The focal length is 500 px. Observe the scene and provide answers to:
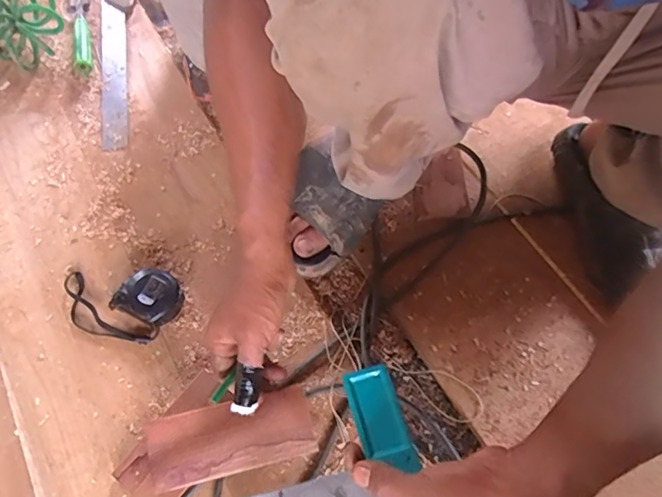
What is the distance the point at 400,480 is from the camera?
1.180 feet

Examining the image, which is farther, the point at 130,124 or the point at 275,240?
the point at 130,124

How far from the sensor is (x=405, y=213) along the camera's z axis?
61.4 cm

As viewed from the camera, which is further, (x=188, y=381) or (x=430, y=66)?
(x=188, y=381)

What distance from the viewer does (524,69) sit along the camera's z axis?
26.6 cm

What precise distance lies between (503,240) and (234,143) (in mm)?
359

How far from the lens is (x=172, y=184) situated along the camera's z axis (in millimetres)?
621

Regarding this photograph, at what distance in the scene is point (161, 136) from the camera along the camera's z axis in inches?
25.74

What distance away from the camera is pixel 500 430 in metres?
0.516

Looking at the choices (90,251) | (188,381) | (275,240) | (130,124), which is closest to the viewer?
(275,240)

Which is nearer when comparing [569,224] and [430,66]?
[430,66]

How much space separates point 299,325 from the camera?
0.553m

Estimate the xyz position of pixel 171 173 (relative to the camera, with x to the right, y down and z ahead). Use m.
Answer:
(-0.209, -0.097, 0.630)

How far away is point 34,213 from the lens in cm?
58.5

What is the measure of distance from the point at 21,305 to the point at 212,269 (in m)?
0.222

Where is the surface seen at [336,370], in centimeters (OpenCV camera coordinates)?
(0.4, 13.1, 53.3)

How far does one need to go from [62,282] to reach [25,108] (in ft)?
0.931

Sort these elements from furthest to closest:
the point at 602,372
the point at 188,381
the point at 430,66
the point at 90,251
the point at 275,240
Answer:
1. the point at 90,251
2. the point at 188,381
3. the point at 275,240
4. the point at 602,372
5. the point at 430,66

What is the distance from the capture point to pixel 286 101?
41.8 centimetres

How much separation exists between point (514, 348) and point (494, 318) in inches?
1.45

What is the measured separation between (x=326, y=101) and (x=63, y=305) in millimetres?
428

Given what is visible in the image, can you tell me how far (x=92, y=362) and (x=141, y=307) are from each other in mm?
83

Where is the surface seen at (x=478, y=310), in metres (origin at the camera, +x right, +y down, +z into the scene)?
(0.160, 0.070, 0.574)
